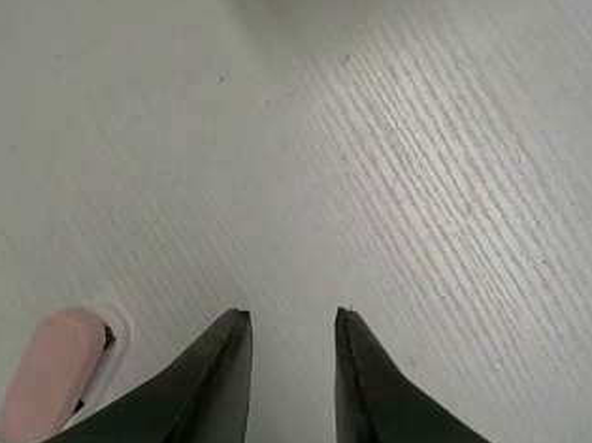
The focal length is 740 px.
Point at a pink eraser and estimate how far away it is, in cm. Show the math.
Position in the image: (65, 349)
Opposite edges: (20, 365), (81, 394)
Size in pixels = √((81 - 20)² + (394 - 365)²) = 68 px
Real size ≈ 2.5 cm
Depth = focal length · real size / size in pixels = 740 · 2.5 / 68 = 27.2 cm
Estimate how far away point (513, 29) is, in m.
0.31
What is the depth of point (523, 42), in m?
0.31
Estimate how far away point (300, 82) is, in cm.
31.1
